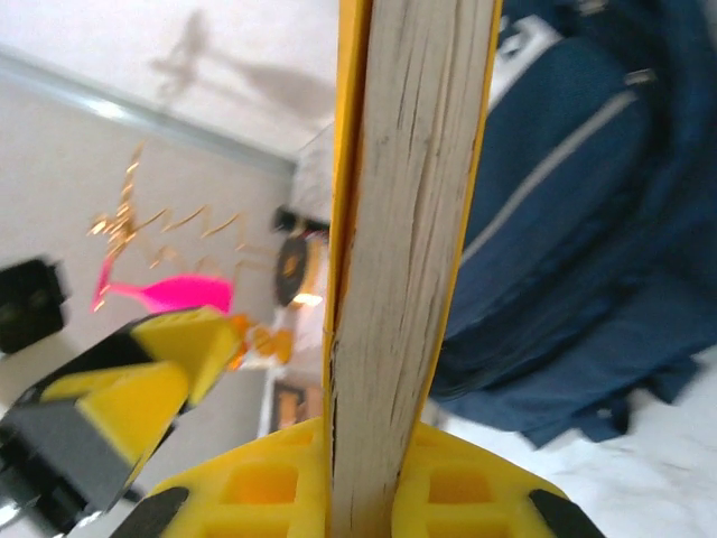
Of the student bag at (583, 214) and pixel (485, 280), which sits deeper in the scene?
pixel (485, 280)
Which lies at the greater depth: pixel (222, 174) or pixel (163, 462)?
pixel (222, 174)
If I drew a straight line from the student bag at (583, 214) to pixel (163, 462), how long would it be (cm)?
79
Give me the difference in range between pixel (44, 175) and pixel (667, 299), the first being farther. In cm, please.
51
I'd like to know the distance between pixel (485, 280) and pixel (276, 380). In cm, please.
51
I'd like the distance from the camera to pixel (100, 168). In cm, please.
80
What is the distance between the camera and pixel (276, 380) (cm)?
75
